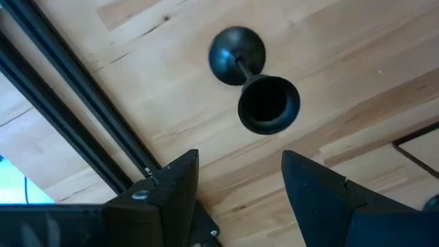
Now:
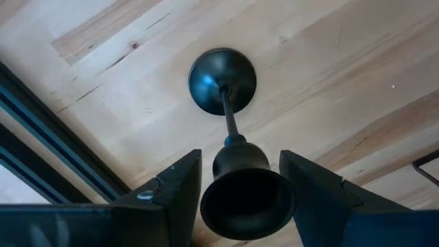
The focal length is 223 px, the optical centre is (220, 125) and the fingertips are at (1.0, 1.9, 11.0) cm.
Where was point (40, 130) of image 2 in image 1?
[79, 86]
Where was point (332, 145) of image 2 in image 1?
[328, 118]
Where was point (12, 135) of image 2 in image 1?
[52, 89]
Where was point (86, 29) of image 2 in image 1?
[128, 1]
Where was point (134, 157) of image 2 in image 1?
[154, 118]
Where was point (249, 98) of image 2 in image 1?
[258, 72]
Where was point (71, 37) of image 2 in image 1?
[114, 6]
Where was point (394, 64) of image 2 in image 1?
[382, 52]
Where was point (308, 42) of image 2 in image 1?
[312, 27]
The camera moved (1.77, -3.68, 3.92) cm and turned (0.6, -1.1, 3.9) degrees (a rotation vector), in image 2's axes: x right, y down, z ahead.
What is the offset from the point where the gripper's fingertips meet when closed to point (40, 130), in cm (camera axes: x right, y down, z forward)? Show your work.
In image 1: (79, 86)
Lens distortion: small
Corrected for the turn = (79, 86) rotated by (-0.6, 1.1, -3.9) degrees = (83, 98)
Parallax in x = 83 - 40 = 43 px
Pixels from centre = 83 - 220 = -137 px
Depth = (focal length * move right - pixels from centre * move ahead) / parallax = (223 * 1.77 - (-137) * 3.92) / 43 = (394.71 - (-537.04)) / 43 = 931.75 / 43 = 21.7 cm
Right of the camera ~ -17.8 cm
Down from the camera ~ 0.5 cm
From the fingertips = (right, down, depth) - fingertips = (-17.8, 0.5, 21.7) - (1.0, 1.9, 11.0) = (-18.8, -1.4, 10.7) cm
Would closing now pinch that exact spot? no
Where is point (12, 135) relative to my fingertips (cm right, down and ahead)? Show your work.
In image 1: (52, 89)
Lens distortion: small
Corrected for the turn = (52, 89) rotated by (-0.6, 1.1, -3.9) degrees = (57, 103)
Parallax in x = 57 - 12 = 45 px
Pixels from centre = 57 - 220 = -163 px
Depth = (focal length * move right - pixels from centre * move ahead) / parallax = (223 * 1.77 - (-163) * 3.92) / 45 = (394.71 - (-638.96)) / 45 = 1033.67 / 45 = 23.0 cm
Right of the camera ~ -21.8 cm
Down from the camera ~ 1.1 cm
From the fingertips = (right, down, depth) - fingertips = (-21.8, 1.1, 23.0) - (1.0, 1.9, 11.0) = (-22.8, -0.8, 12.0) cm
Would closing now pinch that exact spot? no
